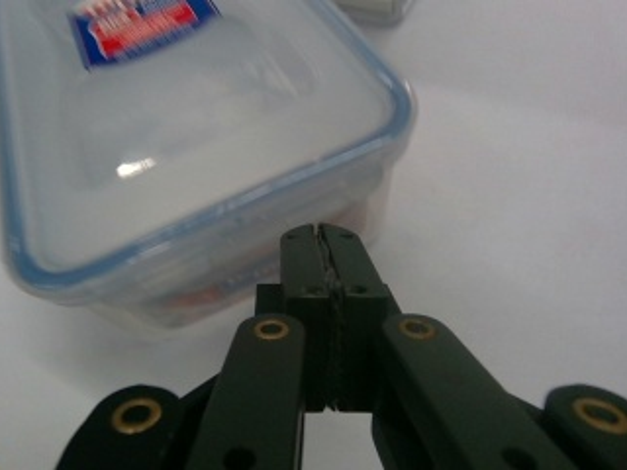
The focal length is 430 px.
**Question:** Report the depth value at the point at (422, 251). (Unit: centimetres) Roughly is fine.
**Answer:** 18

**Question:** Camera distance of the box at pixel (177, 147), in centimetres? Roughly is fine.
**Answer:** 12

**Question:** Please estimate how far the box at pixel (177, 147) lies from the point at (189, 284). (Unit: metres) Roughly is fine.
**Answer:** 0.04

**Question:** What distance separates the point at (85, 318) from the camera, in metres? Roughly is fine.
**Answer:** 0.17

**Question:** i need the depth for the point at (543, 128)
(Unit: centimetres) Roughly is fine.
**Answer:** 20

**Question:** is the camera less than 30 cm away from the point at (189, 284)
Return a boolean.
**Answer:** True

